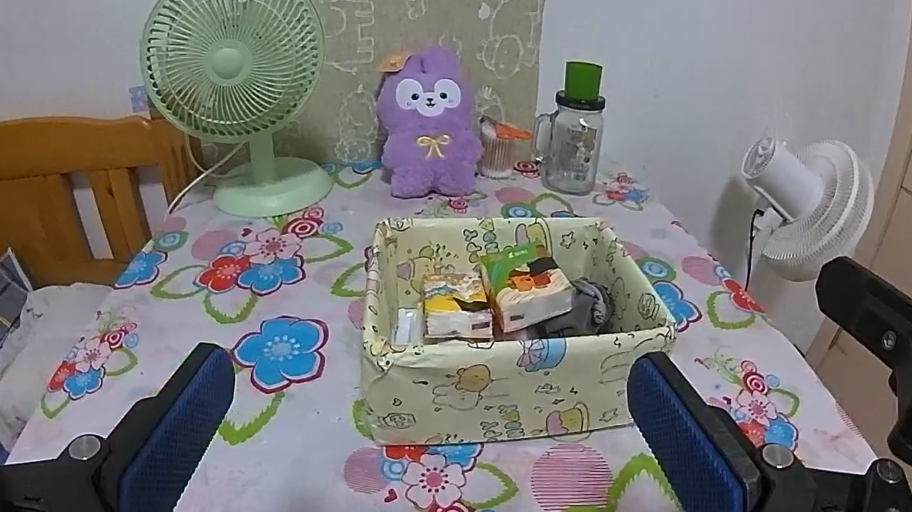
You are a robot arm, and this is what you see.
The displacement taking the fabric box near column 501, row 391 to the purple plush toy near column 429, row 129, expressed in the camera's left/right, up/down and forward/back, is 4 centimeters to the left, 22 centimeters up and 36 centimeters forward.
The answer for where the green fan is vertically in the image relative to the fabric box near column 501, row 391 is up.
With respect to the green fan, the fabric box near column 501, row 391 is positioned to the right in the frame.
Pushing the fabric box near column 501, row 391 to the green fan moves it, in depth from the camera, farther
